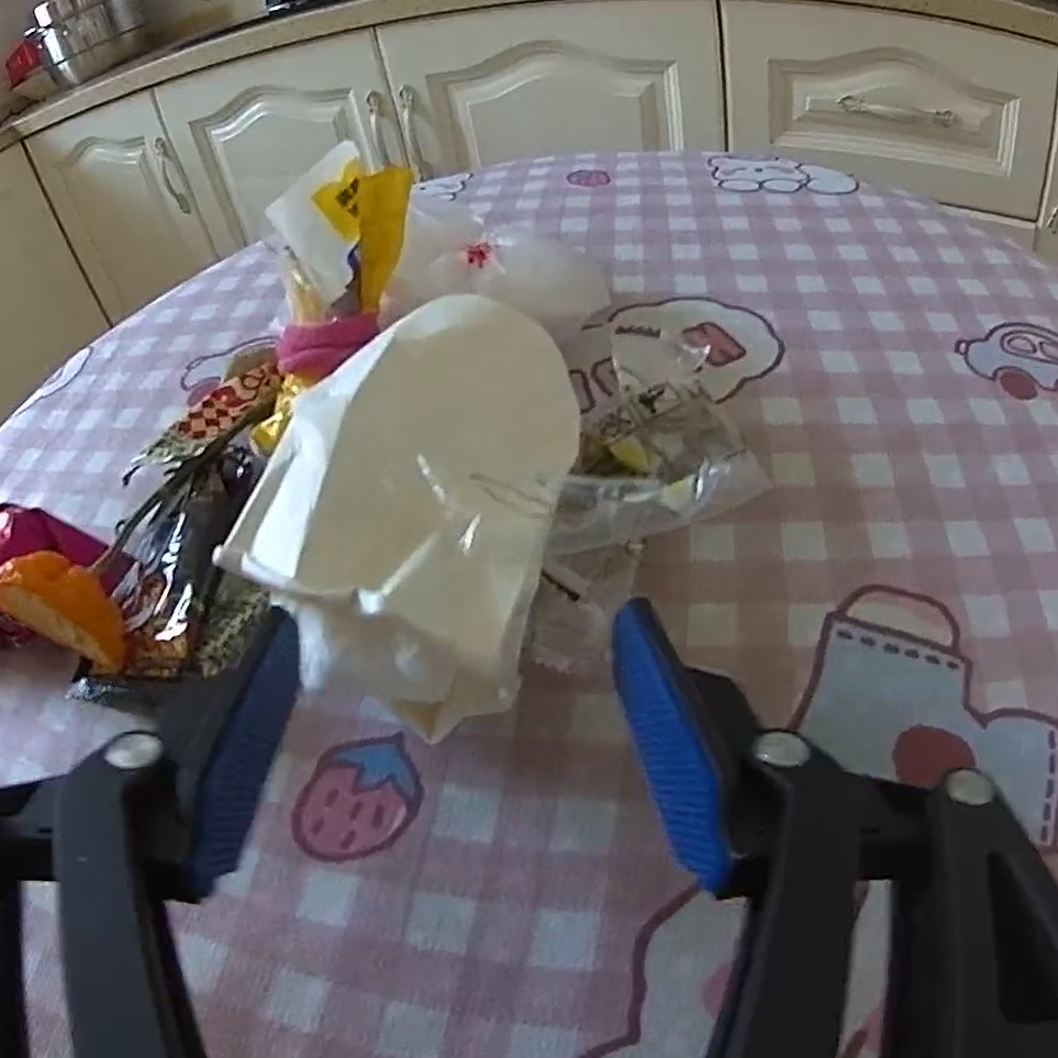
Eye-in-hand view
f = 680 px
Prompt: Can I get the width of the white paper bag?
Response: Roughly 5.8 cm.

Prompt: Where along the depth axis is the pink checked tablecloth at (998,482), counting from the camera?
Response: Roughly 14.3 cm.

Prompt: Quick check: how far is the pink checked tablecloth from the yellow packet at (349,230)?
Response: Roughly 19.4 cm.

